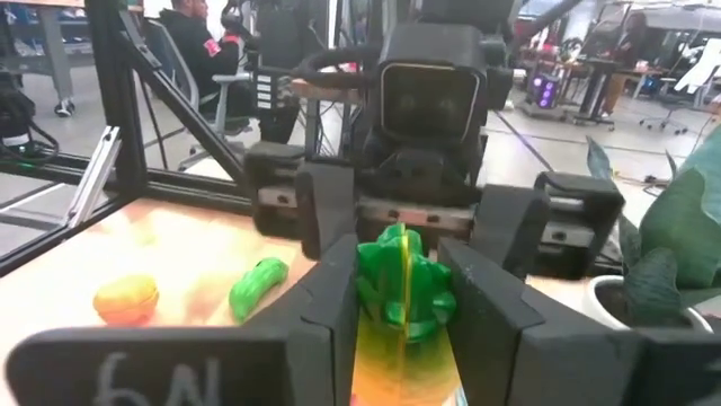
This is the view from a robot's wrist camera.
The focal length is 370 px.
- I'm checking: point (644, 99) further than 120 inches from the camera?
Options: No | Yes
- Yes
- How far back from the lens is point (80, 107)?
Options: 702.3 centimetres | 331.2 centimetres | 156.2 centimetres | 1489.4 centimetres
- 331.2 centimetres
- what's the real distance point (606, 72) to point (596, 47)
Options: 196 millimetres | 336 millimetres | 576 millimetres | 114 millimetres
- 336 millimetres
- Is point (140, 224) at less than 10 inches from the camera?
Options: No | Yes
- No
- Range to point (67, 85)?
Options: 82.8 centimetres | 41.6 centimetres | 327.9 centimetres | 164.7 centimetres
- 327.9 centimetres
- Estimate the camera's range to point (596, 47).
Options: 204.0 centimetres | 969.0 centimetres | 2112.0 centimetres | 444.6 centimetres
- 444.6 centimetres
